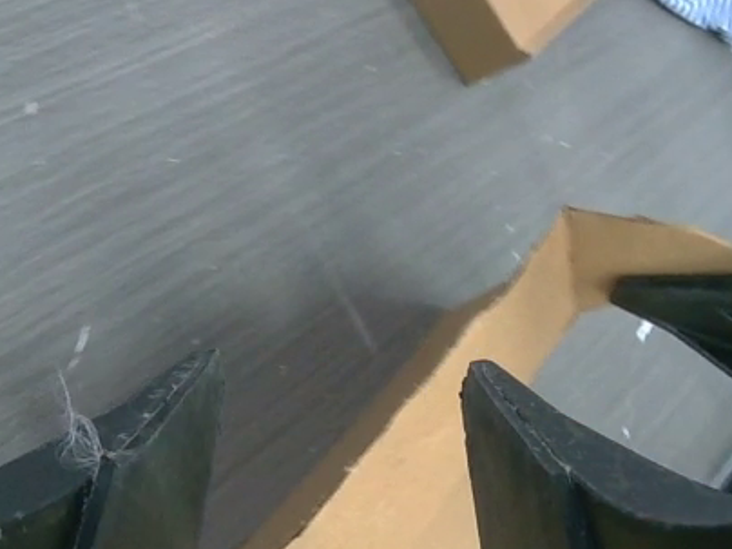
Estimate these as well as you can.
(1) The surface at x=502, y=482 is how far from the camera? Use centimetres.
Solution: About 10.8cm
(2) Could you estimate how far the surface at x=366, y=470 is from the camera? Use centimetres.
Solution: About 20.5cm
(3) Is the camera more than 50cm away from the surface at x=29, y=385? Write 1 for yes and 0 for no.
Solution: 0
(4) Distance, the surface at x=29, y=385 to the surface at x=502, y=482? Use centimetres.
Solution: About 29.7cm
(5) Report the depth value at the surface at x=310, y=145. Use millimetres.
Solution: About 439mm
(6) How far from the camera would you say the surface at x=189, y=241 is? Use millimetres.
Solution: About 391mm
